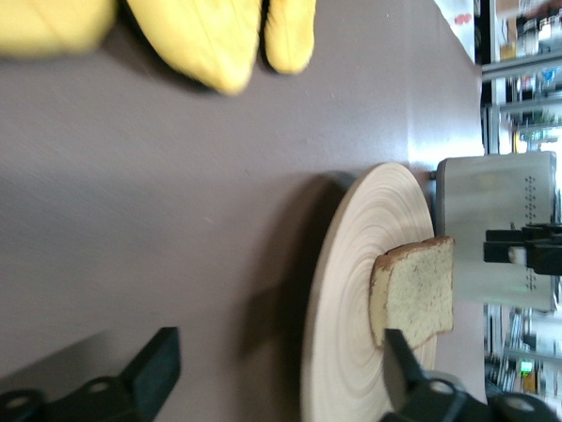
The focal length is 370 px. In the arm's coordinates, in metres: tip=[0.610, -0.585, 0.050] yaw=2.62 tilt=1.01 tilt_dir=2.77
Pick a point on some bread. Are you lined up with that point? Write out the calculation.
Bread: pixel (410, 280)
Going straight down, the gripper lands at: (202, 335)
Offset right in the picture ~ 0.208 m
Offset up in the picture ~ 0.005 m
Picture right, in the arm's axes = (cos(yaw), sin(yaw)) = (cos(2.62), sin(2.62)) = (-0.867, 0.498)
Picture up, in the arm's axes = (-sin(yaw), cos(yaw)) = (-0.498, -0.867)
Move = offset right * picture right + offset up * picture up = 0.208 * (-0.867, 0.498) + 0.005 * (-0.498, -0.867) = (-0.183, 0.099) m
New position = tip + move = (0.610, -0.585) + (-0.183, 0.099) = (0.427, -0.486) m
Length of the move = sqrt((-0.183)**2 + 0.099**2) = 0.208 m
Lined up (within 0.02 m)? 0.208 >= 0.02, so no
